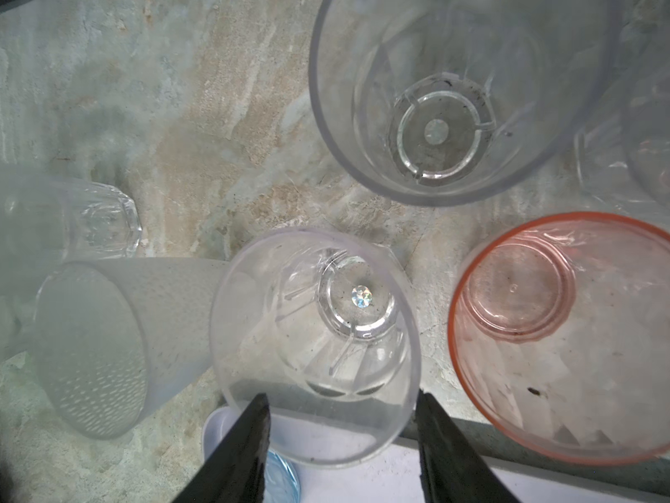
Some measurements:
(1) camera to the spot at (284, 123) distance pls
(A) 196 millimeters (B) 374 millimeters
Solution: (A) 196 millimeters
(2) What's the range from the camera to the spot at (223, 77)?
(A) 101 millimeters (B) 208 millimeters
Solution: (B) 208 millimeters
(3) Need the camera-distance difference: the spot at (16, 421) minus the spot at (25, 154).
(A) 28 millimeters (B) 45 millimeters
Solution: (B) 45 millimeters
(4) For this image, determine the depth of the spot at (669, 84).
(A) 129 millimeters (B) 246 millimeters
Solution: (A) 129 millimeters
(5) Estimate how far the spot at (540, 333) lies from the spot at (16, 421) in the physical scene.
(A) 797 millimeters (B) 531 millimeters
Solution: (B) 531 millimeters
